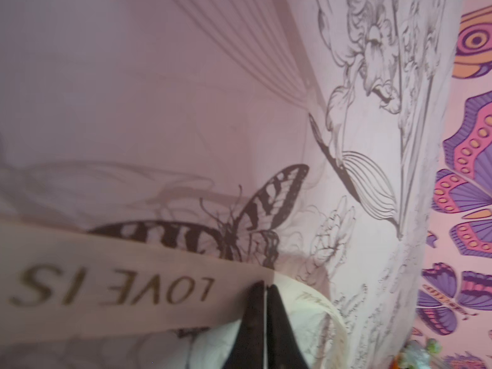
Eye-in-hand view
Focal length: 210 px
the cream lettered ribbon alignment move from the tool axis ... left 46 mm and up 45 mm
lens-to-cream lettered ribbon distance ... 48 mm
